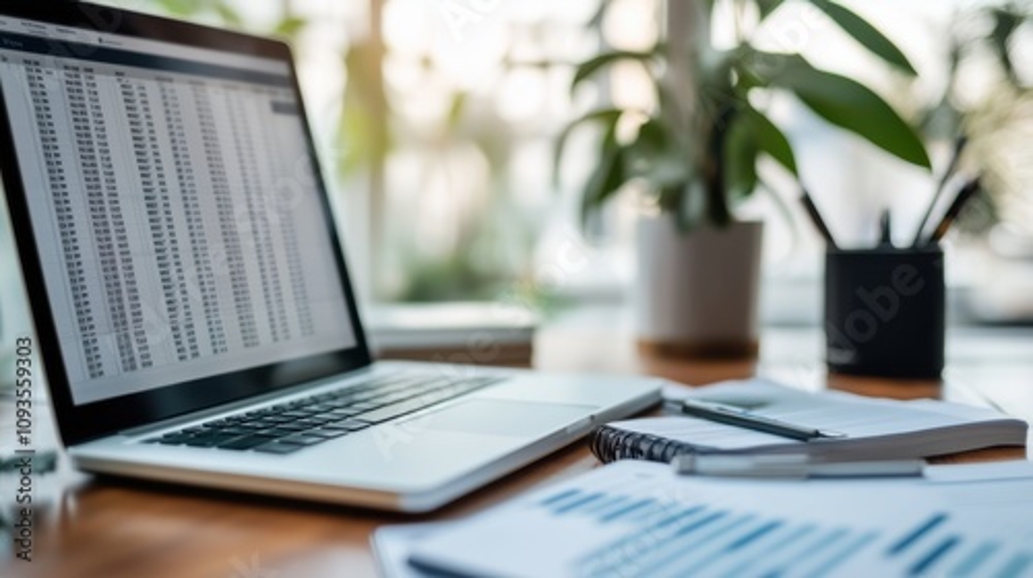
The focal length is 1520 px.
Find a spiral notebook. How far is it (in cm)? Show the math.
Position in the image: (817, 413)
Edges: (589, 438), (1027, 426)
Size in pixels = sqrt((1027 - 589)^2 + (438 - 426)^2) = 438 px
Real size: about 20.2 cm
Depth = focal length * real size / size in pixels = 1520 * 20.2 / 438 = 70.1 cm
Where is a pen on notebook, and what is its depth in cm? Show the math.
Position in the image: (792, 467)
Edges: (672, 465), (924, 469)
Size in pixels = sqrt((924 - 672)^2 + (469 - 465)^2) = 252 px
Real size: about 10.2 cm
Depth = focal length * real size / size in pixels = 1520 * 10.2 / 252 = 61.5 cm
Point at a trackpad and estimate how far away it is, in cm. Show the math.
Position in the image: (505, 418)
Edges: (410, 422), (591, 411)
Size in pixels = sqrt((591 - 410)^2 + (422 - 411)^2) = 181 px
Real size: about 8.6 cm
Depth = focal length * real size / size in pixels = 1520 * 8.6 / 181 = 72.2 cm
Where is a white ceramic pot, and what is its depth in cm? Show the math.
Position in the image: (697, 287)
Edges: (672, 217), (709, 356)
Size in pixels = sqrt((709 - 672)^2 + (356 - 217)^2) = 144 px
Real size: about 10.1 cm
Depth = focal length * real size / size in pixels = 1520 * 10.1 / 144 = 106.6 cm
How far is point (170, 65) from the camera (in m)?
0.779
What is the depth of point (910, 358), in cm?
94.3
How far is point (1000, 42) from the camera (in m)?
1.382
